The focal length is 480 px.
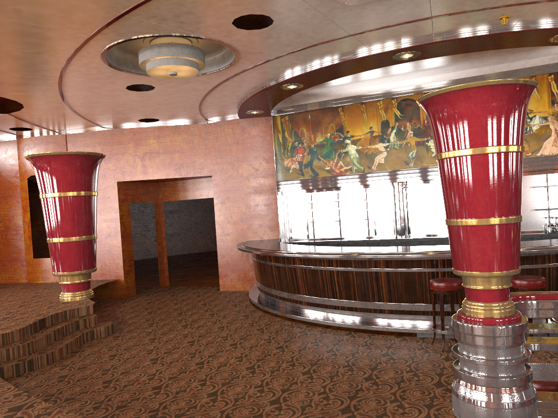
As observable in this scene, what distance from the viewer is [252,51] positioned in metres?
5.90

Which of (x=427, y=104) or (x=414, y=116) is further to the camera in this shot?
(x=414, y=116)

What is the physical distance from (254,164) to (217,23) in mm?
5007

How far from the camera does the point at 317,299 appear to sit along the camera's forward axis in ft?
22.4

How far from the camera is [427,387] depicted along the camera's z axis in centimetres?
427

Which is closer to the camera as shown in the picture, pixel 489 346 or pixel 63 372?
pixel 489 346

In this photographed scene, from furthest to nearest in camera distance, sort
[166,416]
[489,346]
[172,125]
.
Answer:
[172,125] → [166,416] → [489,346]

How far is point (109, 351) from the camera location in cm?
614

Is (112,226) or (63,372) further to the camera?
(112,226)

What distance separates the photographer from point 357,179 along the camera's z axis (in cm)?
916

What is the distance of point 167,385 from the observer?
15.6 ft

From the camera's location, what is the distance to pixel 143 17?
4681mm

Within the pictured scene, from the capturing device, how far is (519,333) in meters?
1.56

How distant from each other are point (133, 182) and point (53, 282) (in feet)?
8.93

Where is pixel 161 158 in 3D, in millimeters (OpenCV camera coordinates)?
(-2469, -1212, 10157)

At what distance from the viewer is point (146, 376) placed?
5.07 m

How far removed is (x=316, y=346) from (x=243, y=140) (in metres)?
5.32

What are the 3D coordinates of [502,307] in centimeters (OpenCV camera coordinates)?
(74, 30, 159)

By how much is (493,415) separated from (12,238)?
444 inches

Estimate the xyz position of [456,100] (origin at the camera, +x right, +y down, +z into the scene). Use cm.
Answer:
(57, -37, 154)

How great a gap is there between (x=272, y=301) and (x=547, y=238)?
4.53 meters

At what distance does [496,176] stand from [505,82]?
0.29m

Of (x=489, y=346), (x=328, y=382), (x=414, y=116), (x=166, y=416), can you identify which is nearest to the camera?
(x=489, y=346)
